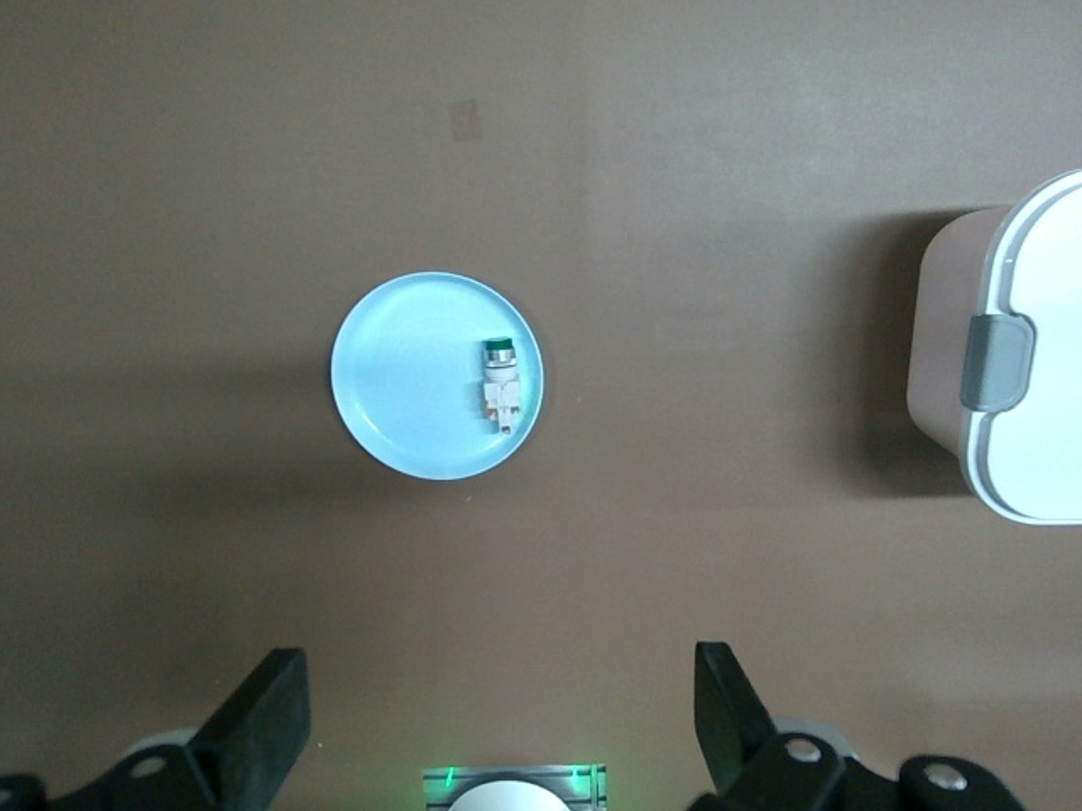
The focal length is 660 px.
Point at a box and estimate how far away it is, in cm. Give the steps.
Position in the image: (1016, 364)
Edge pixels: (994, 210), (994, 509)
Size in the image = 509 − 210 = 299 px
Real size ≈ 20.6 cm
Depth = focal length × real size ÷ size in the image = 660 × 20.6 ÷ 299 = 45.5 cm
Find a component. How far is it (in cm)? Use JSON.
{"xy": [499, 386], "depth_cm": 55.2}
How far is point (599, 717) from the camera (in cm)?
67.6
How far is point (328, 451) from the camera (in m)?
0.605
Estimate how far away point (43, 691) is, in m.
0.676
